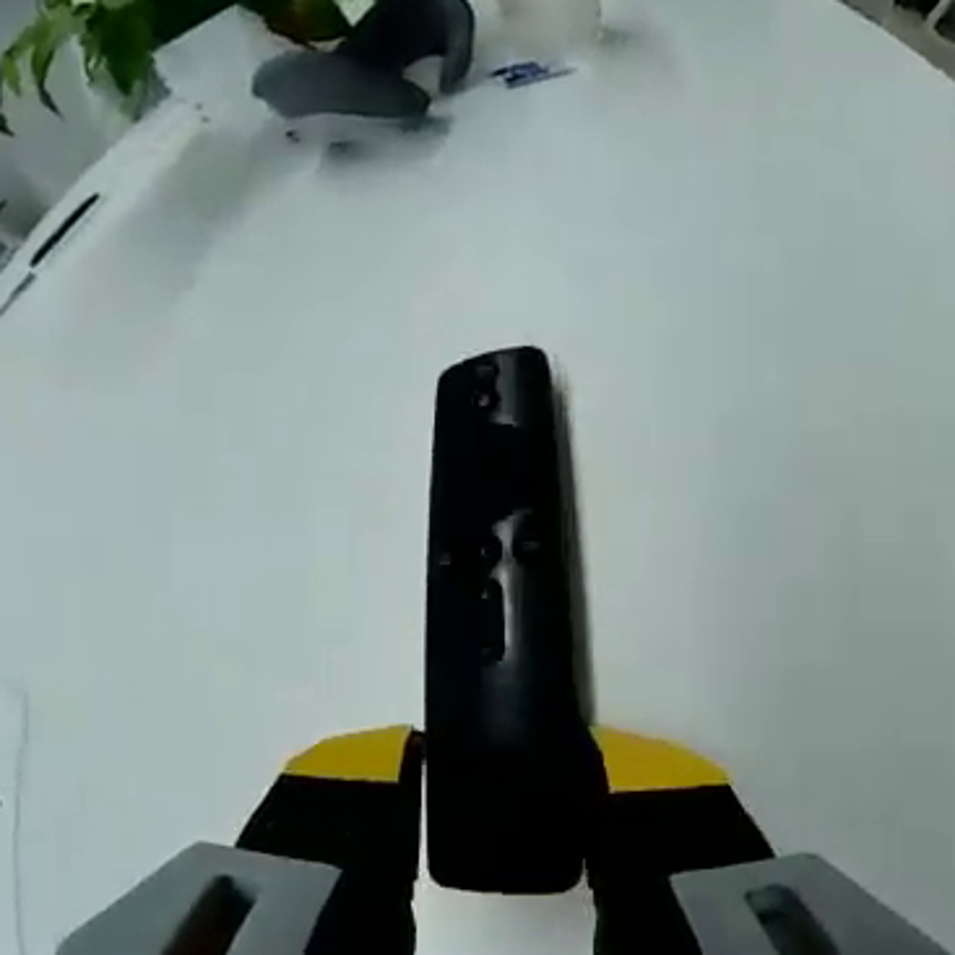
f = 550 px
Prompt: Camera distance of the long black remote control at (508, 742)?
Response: about 10.4 centimetres

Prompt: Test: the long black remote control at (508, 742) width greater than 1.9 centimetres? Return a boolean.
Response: true

